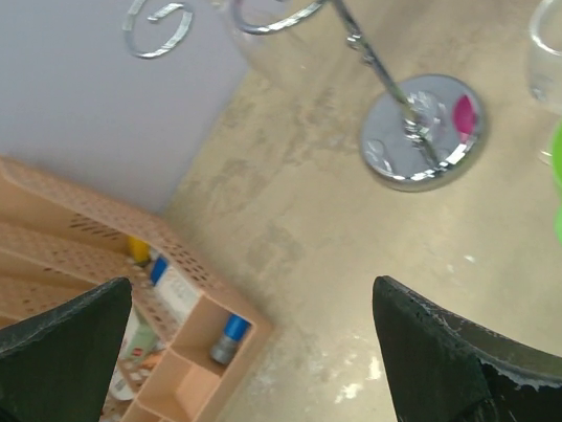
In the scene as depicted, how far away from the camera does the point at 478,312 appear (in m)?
0.408

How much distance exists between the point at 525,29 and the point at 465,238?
25.3cm

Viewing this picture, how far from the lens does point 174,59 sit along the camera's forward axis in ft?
2.042

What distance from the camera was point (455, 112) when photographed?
0.466 metres

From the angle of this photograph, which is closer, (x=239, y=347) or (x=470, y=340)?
(x=470, y=340)

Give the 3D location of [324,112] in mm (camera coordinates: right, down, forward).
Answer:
(63, -141, 589)

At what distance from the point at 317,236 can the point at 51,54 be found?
41.1 centimetres

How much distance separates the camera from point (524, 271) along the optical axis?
39.8cm

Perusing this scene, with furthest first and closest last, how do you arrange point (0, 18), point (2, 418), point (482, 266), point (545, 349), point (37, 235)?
point (37, 235)
point (0, 18)
point (482, 266)
point (545, 349)
point (2, 418)

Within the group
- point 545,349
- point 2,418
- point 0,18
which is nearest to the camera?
point 2,418

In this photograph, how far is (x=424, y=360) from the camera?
101 mm

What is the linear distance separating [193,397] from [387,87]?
44.6 cm

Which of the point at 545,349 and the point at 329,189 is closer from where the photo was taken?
the point at 545,349

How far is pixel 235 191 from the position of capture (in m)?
0.637

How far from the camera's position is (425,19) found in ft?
1.793

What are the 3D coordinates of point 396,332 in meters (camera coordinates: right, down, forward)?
(0.035, 0.037, 0.123)

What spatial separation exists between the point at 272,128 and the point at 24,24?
1.133ft

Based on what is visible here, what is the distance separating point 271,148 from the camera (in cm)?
62.4

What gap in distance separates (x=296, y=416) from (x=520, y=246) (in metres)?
0.309

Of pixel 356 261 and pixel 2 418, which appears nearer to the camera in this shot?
pixel 2 418

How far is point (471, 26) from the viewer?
0.507m

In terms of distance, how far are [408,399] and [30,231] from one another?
590 mm

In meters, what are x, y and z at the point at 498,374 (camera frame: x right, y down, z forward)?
(0.037, 0.028, 0.069)
